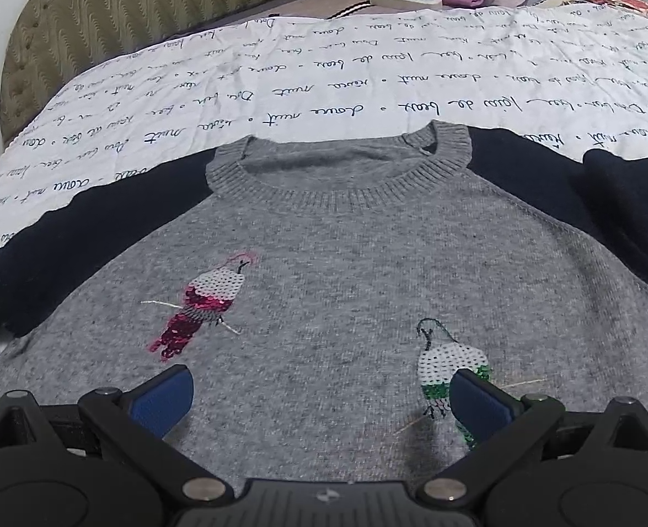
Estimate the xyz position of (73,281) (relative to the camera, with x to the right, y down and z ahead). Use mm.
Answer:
(-180, 11, 261)

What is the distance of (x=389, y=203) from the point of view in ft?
0.88

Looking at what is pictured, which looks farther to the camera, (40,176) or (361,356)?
(40,176)

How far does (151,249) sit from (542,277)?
249mm

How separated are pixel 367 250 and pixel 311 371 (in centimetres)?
8.2

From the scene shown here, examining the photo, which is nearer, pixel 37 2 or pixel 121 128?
pixel 121 128

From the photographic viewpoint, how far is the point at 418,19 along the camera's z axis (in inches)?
21.05

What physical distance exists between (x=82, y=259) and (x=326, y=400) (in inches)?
8.33

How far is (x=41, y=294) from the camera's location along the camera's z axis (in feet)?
0.81

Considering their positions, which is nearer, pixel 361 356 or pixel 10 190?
pixel 361 356

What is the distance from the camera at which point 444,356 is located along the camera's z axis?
0.625 feet

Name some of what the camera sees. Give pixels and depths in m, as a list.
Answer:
- sweater (348,290): 0.225 m
- printed bedsheet (386,64): 0.432 m

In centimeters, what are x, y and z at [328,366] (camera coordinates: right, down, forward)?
(0.2, 4.9, 19.6)

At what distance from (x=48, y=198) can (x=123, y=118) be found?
0.15 metres

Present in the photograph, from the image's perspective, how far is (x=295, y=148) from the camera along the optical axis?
1.083ft

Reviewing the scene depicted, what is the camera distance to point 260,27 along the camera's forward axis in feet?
1.91

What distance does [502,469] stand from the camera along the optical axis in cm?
6.5

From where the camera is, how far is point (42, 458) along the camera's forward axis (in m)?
0.06
